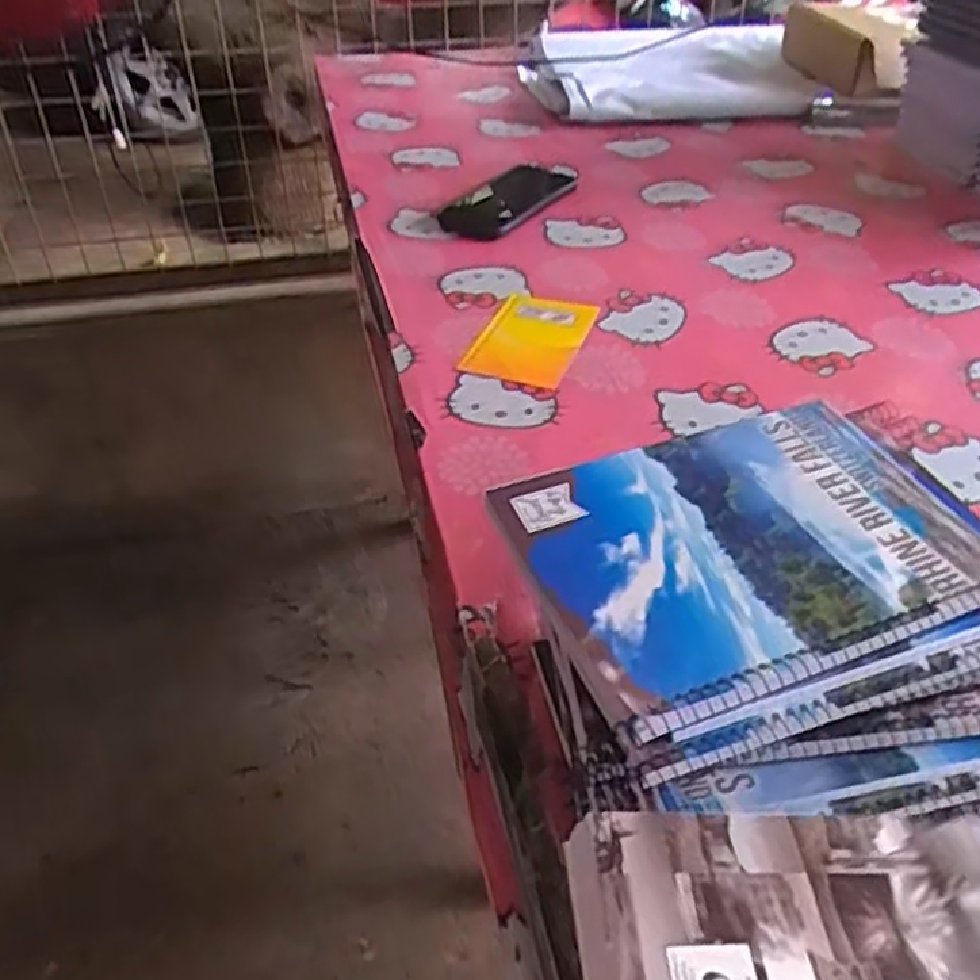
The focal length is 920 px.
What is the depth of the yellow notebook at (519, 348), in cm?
74.3
